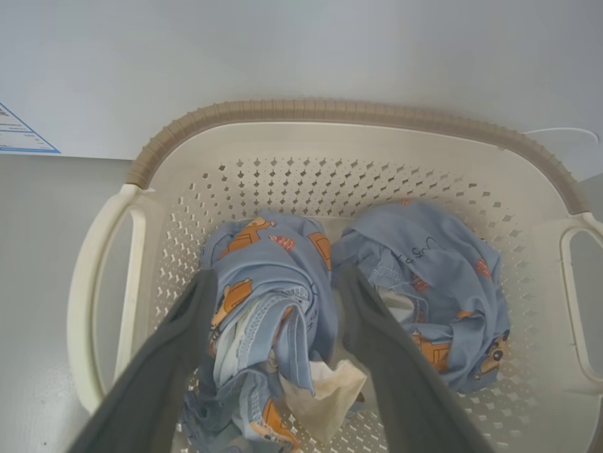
Prompt: Tell me how far into the scene the surface at x=294, y=105 sits, measured from the camera. In inches, please. Roughly is fine.
Response: 7

Prompt: The surface at x=32, y=226 — depth? In inches, please. Roughly is fine.
Response: 11

Prompt: How far is the surface at x=32, y=226 from the surface at x=513, y=169? In inches, please. Roughly is fine.
Response: 16

Prompt: What's the as-the-crow-flies distance from the surface at x=159, y=197 to the surface at x=294, y=105? In inches, please. Roughly is fine.
Response: 4

Prompt: What is the distance between the camera and the surface at x=586, y=313? In inches, please. Roughly is fine.
Response: 14

Prompt: The surface at x=513, y=169 further away than the surface at x=420, y=223?
Response: no

